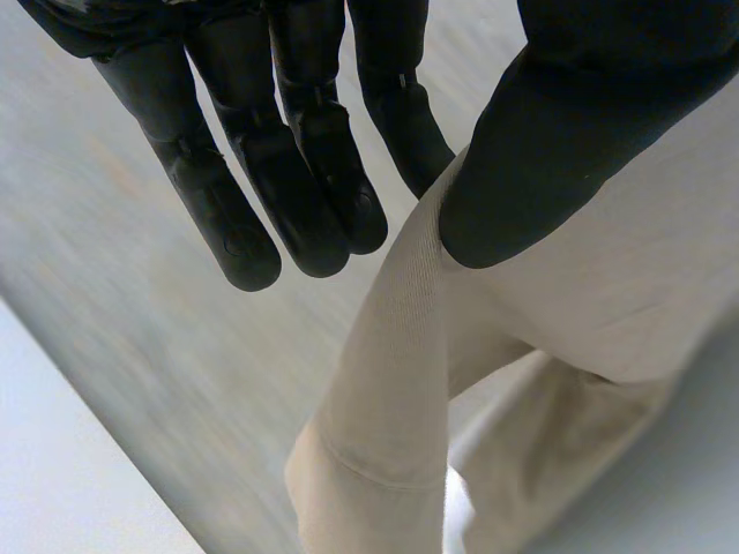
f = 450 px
### depth of the surface at (131, 216)
Answer in a sentence.
The range from the camera to the surface at (131, 216) is 62.3 centimeters.

### Depth estimate for the surface at (308, 300), please. Answer in a sentence.
The distance from the camera to the surface at (308, 300) comes out to 62.3 centimeters.

### Between the surface at (157, 399) and the surface at (307, 367), how far is it? Answer in a sentence.
The distance from the surface at (307, 367) to the surface at (157, 399) is 20.5 centimeters.

### In the actual world, the surface at (281, 412) is how far from the surface at (308, 300)? Answer in a sentence.
Measured point to point, the surface at (281, 412) and the surface at (308, 300) are 15.5 centimeters apart.

### From the camera, how far is the surface at (447, 60)? Answer in a sentence.
The z-distance from the camera to the surface at (447, 60) is 66.2 centimeters.

### From this vantage point, how far off is the surface at (134, 299)? Answer in a sentence.
In this image, the depth of the surface at (134, 299) is roughly 61.5 centimeters.

